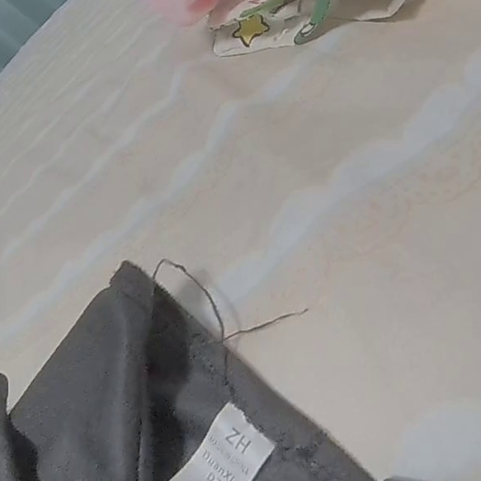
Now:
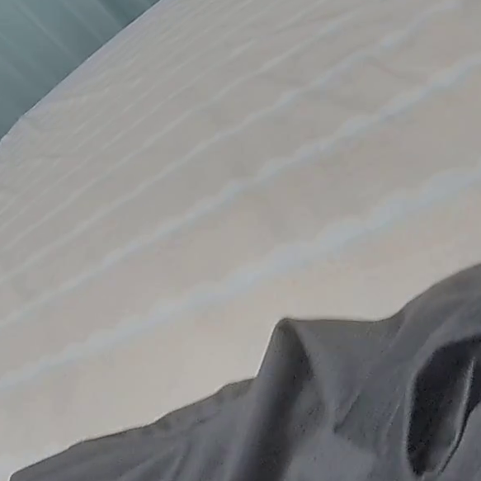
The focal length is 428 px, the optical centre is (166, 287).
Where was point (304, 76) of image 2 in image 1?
[50, 150]
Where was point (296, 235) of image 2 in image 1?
[9, 312]
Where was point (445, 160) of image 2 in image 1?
[102, 224]
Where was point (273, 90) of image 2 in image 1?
[30, 168]
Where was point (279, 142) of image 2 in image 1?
[20, 222]
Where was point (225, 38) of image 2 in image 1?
[22, 112]
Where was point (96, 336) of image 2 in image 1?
out of view
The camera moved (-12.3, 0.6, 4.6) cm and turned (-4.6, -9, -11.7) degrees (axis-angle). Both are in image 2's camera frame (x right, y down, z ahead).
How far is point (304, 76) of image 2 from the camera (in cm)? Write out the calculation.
In image 1: (50, 150)
Lens distortion: too large to triangulate
Estimated depth ≈ 30.4 cm
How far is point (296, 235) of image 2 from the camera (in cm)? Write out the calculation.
In image 1: (9, 312)
Lens distortion: too large to triangulate
Estimated depth ≈ 22.0 cm
